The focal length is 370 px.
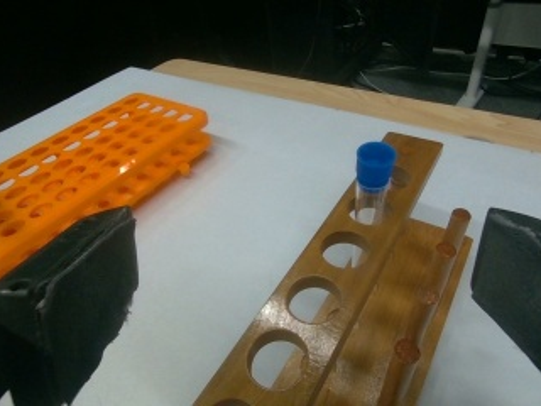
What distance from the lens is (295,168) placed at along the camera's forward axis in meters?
0.365

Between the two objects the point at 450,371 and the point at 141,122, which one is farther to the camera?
the point at 141,122

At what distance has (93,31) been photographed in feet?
4.046

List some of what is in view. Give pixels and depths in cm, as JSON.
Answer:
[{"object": "wooden rack", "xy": [349, 279], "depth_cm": 15.9}]

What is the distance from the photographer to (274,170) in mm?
367

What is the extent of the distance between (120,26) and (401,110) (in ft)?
4.058

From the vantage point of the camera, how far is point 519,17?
1360 millimetres

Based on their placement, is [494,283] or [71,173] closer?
[494,283]

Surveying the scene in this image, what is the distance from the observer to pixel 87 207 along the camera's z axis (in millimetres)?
297

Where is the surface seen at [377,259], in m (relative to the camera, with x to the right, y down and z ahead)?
(0.048, 0.026, 0.166)

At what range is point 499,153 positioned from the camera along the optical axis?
13.62 inches

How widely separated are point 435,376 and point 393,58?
2.160 metres

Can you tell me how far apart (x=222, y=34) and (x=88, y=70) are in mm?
631

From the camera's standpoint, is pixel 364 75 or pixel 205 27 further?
pixel 364 75

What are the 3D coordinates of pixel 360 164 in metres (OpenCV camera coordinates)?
(0.038, -0.016, 0.157)

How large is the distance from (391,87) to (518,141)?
1562 mm

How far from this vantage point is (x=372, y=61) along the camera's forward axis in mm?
2058

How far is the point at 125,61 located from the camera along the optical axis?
1.382 m
